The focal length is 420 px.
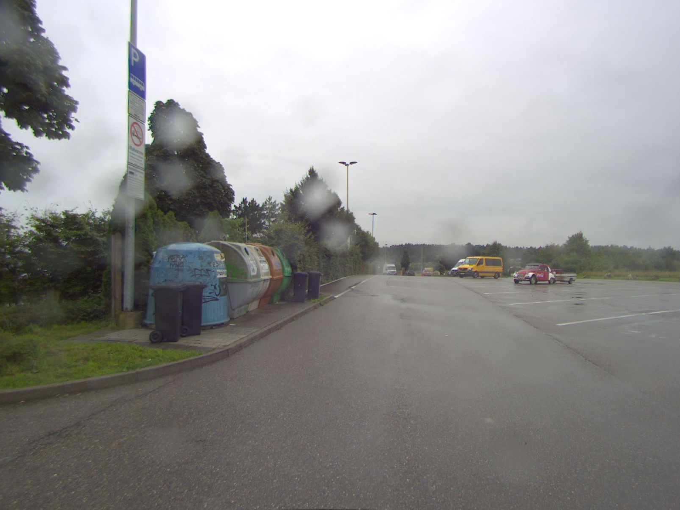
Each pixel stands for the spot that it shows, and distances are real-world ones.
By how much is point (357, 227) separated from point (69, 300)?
38.2 m

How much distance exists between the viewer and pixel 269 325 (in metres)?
8.31

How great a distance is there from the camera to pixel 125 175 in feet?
26.0

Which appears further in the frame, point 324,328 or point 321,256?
point 321,256

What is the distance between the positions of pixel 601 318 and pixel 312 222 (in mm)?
15542

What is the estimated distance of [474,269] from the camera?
44738 mm

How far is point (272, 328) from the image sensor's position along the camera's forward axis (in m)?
8.41

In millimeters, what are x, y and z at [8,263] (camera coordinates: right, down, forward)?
(-8036, 199, 9905)

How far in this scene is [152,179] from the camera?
14668 mm

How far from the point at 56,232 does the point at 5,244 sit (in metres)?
1.42

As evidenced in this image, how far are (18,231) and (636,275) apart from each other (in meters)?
57.8

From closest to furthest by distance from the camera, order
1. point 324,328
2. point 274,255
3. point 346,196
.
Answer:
point 324,328 → point 274,255 → point 346,196

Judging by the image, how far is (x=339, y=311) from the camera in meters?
11.2

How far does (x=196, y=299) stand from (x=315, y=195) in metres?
16.9

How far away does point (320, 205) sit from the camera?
23908 mm

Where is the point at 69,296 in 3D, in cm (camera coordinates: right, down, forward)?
(-651, 97, 987)

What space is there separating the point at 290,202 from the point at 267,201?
45094 mm

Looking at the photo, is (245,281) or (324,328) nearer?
(324,328)

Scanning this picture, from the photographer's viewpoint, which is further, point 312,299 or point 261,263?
point 312,299

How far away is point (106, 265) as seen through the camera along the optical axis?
8.57m

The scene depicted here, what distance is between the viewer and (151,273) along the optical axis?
7798mm

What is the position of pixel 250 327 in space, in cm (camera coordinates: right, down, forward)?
(-170, 133, 788)

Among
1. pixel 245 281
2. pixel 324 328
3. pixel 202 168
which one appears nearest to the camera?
pixel 324 328
